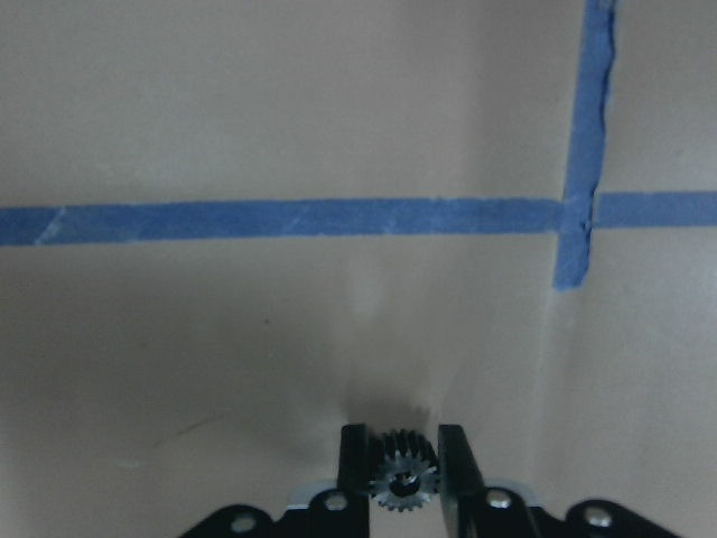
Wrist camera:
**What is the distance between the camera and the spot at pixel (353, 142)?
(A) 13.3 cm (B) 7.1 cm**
A

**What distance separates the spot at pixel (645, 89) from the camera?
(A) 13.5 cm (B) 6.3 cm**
A

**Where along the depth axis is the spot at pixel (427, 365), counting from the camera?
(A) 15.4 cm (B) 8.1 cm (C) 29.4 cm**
A

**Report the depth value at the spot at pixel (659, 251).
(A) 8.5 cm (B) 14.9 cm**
B

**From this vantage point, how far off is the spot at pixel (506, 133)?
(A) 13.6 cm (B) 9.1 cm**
A

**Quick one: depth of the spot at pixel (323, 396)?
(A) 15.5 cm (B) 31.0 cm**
A

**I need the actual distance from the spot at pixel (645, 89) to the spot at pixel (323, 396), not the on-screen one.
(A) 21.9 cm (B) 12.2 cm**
B

